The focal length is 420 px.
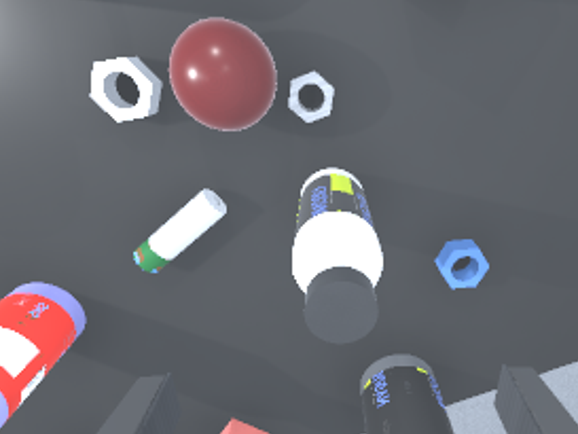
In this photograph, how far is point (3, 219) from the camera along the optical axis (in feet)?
1.060

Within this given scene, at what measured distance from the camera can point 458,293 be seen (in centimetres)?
31.7

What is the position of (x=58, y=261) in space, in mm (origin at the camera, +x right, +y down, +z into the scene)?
(-164, 36, 332)

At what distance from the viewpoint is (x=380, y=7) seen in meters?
0.256

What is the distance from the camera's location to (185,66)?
0.743ft

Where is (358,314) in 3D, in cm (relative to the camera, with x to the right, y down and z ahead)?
(2.9, 4.0, 16.3)

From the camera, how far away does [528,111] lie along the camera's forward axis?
0.266m

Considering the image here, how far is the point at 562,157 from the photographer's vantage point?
0.900 feet

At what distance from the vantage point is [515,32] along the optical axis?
0.828 feet

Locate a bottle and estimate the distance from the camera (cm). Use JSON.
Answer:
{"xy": [337, 257], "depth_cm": 17.9}

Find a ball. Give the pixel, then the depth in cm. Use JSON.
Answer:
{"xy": [223, 75], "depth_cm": 22.3}

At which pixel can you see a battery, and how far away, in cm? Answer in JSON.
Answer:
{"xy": [181, 231], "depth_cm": 29.3}

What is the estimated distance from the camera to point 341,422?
1.225 feet

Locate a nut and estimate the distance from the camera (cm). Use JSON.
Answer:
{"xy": [305, 111], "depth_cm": 26.6}
